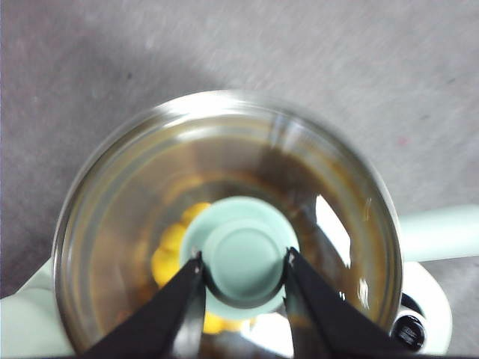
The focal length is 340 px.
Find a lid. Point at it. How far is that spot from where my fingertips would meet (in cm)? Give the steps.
Where the fingertips would meet: pixel (247, 261), depth ≈ 12.3 cm
Lid: pixel (203, 149), depth ≈ 16.9 cm
Ahead = object depth - fingertip depth = 16.9 - 12.3 = 4.6 cm
Right of the fingertips ≈ -2.1 cm
Down from the fingertips ≈ -4.5 cm
Straight-line distance = sqrt(ahead^2 + right^2 + down^2) = sqrt(4.6^2 + (-2.1)^2 + (-4.5)^2) = 6.8 cm
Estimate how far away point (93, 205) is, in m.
0.155
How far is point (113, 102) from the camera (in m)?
0.319
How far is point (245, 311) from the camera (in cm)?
11.2
